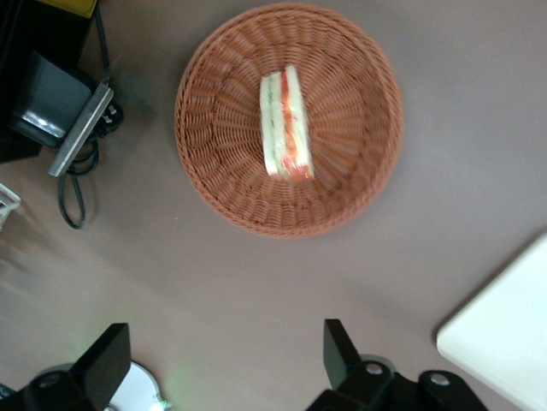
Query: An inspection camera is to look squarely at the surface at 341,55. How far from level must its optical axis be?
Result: about 49 deg
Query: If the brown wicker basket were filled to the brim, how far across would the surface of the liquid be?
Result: about 28.0 centimetres
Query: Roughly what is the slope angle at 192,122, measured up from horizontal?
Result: about 43 deg
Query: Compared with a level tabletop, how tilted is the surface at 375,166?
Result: about 47 deg
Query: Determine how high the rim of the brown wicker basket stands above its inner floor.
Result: about 4.3 centimetres
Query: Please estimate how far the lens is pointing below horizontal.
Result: about 72 deg
